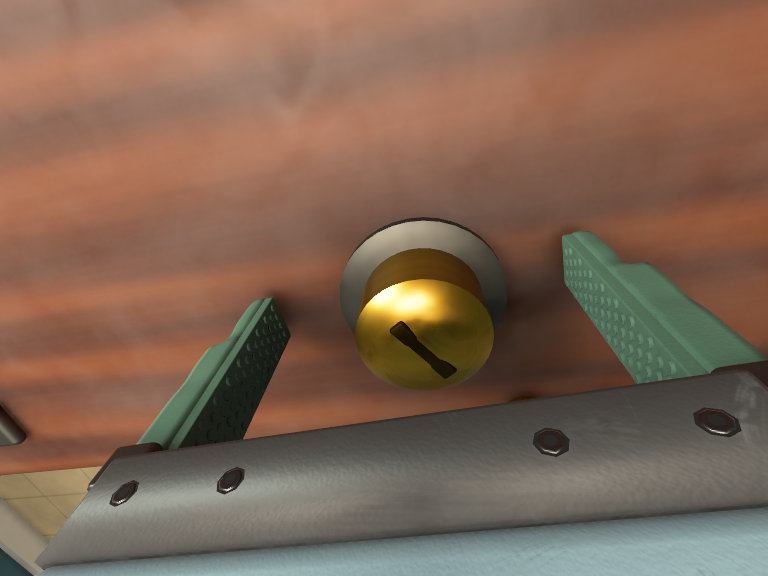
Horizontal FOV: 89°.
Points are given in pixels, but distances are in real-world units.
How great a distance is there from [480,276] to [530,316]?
33 mm

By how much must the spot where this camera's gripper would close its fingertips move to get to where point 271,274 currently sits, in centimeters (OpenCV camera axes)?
(-5.8, -0.6, 1.0)

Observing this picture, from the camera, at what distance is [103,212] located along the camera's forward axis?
15.4cm

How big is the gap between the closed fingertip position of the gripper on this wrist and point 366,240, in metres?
0.026

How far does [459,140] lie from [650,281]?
7.2 cm

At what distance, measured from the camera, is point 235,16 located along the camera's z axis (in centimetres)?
11.9

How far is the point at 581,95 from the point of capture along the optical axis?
0.124 meters

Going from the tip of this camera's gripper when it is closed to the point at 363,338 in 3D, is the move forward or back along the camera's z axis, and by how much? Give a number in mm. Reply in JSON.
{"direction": "back", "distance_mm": 18}

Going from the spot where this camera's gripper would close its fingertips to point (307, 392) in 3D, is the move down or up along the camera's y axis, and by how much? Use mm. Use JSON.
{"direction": "down", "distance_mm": 51}

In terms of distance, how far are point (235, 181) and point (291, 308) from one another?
5.7cm

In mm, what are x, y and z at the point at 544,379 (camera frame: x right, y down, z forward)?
(74, 42, 181)

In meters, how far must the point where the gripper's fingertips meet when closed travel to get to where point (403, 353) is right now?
0.031

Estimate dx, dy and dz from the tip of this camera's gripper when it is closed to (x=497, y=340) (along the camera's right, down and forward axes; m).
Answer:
(0.038, 0.022, 0.019)

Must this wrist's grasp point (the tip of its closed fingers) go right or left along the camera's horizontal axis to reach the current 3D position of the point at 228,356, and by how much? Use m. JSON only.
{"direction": "left", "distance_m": 0.062}

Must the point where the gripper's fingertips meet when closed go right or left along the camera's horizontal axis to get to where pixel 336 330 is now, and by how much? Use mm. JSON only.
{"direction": "left", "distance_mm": 33}

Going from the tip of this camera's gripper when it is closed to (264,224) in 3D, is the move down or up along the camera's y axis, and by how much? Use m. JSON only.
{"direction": "up", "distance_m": 0.025}

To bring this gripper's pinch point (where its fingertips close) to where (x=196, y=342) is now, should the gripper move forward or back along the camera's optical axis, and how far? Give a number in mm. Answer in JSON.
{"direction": "forward", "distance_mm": 31}

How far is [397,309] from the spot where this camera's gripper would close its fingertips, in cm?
2.9

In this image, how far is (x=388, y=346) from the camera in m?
0.131

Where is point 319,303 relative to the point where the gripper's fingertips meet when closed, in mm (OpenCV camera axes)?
(-39, 6, 16)
